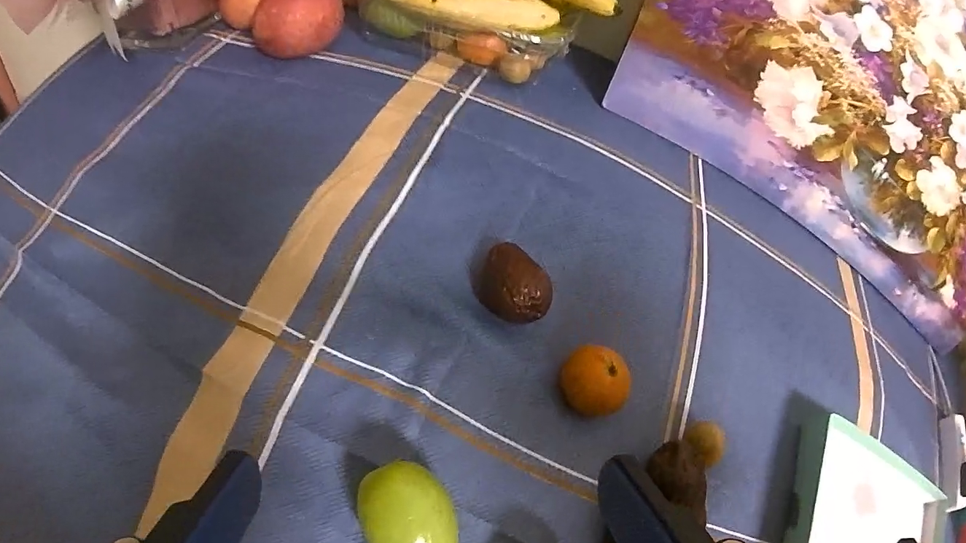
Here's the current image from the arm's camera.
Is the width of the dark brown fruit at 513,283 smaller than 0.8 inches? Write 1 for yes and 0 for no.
0

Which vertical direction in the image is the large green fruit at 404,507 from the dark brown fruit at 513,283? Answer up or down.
down

